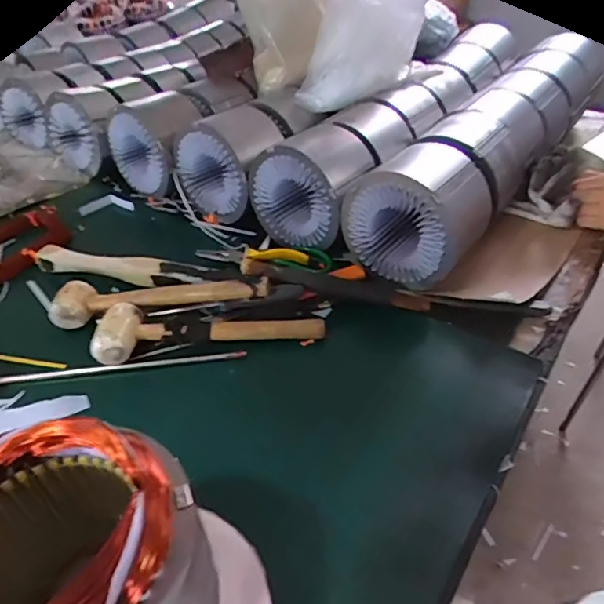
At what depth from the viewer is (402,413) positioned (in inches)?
20.59

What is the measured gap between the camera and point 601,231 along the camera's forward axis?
73.3 cm

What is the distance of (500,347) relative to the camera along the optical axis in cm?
56.0

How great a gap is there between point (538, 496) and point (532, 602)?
25.6 centimetres

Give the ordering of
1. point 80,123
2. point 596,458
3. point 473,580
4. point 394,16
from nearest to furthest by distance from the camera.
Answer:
point 394,16 < point 80,123 < point 473,580 < point 596,458

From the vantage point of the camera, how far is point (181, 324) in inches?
23.02

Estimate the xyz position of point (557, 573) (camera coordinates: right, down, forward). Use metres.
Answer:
(0.563, 0.598, 1.103)

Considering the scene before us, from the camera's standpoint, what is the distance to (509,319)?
1.940 ft

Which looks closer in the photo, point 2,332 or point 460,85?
point 2,332

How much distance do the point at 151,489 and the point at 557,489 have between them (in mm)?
1283

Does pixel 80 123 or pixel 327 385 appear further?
pixel 80 123

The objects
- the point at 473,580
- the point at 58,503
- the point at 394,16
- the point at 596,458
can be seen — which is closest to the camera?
the point at 58,503

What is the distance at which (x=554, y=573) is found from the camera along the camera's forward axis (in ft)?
3.621

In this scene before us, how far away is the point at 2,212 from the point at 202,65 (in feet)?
1.642

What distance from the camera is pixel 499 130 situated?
2.241ft

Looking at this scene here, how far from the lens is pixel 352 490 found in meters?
0.469

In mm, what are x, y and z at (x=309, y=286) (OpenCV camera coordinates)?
(9, -19, 621)

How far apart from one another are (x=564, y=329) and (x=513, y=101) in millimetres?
451

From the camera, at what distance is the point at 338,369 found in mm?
568

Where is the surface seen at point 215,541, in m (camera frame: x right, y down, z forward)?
(-0.069, 0.190, 0.397)

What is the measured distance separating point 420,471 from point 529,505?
0.955 m

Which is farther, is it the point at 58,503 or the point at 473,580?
the point at 473,580

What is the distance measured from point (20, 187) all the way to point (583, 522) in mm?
1412
